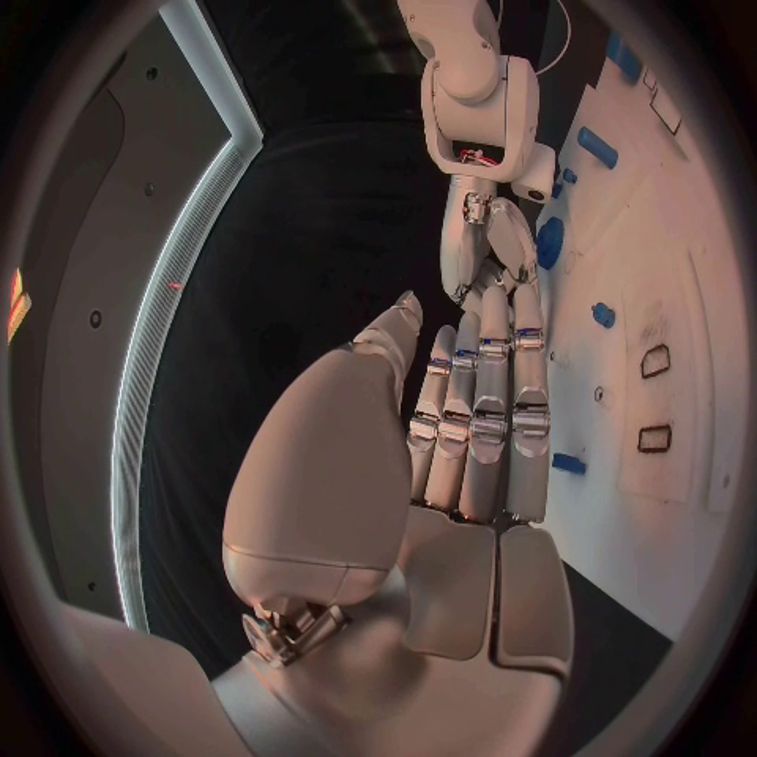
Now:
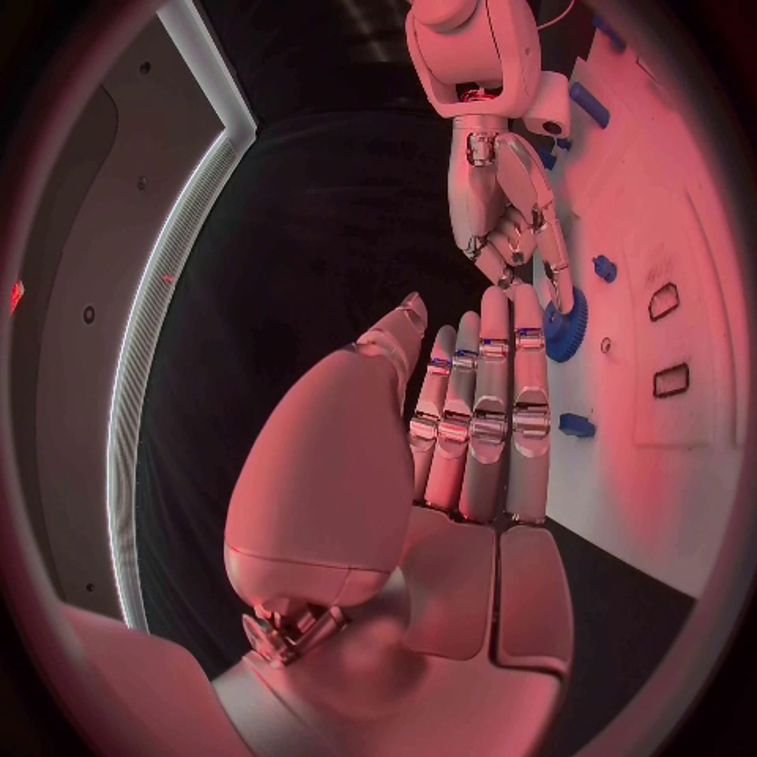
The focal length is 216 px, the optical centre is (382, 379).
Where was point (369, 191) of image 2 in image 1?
[371, 203]
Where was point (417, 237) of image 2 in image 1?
[417, 250]
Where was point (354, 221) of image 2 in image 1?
[355, 233]
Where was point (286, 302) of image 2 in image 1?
[289, 311]
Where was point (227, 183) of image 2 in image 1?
[231, 190]
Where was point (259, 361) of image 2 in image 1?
[262, 370]
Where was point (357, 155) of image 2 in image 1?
[359, 165]
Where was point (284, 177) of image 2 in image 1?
[287, 186]
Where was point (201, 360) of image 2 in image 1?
[204, 366]
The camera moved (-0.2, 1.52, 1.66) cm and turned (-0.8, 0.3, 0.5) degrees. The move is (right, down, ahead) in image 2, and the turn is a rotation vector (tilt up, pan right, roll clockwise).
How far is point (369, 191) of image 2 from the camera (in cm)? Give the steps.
Match in image 1: (371, 203)
Lens distortion: too large to triangulate
Estimated depth ≈ 64.3 cm
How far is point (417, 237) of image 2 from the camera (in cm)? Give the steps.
Match in image 1: (417, 250)
Lens distortion: too large to triangulate
Estimated depth ≈ 59.1 cm
